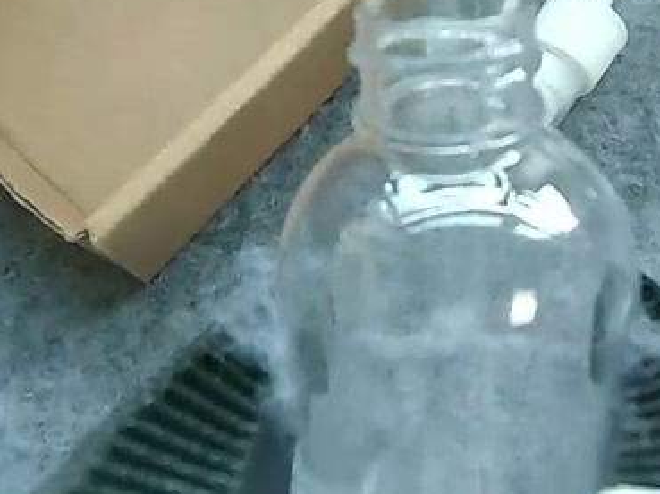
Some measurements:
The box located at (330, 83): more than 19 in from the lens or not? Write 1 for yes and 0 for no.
0
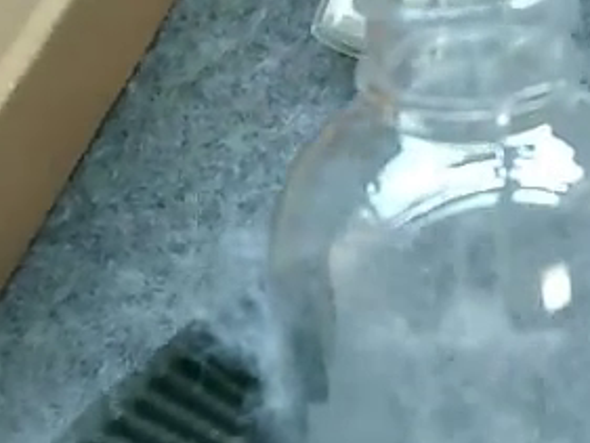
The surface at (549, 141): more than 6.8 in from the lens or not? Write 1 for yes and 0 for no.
0
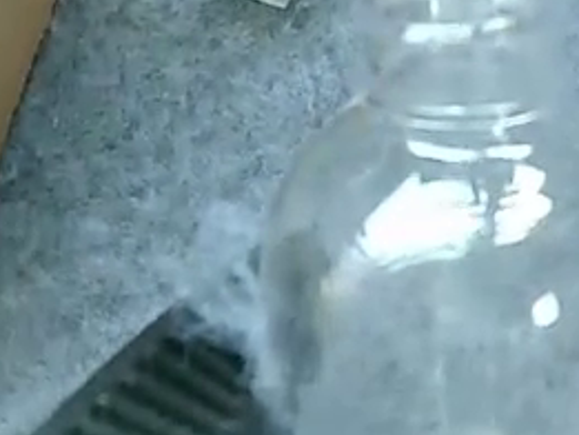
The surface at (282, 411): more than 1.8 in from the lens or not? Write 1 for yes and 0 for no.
1
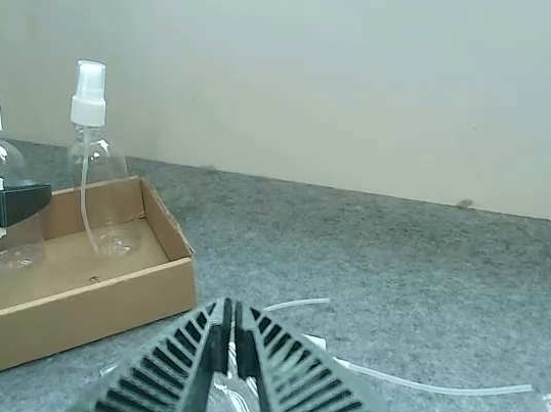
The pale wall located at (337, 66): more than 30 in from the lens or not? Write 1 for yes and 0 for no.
0
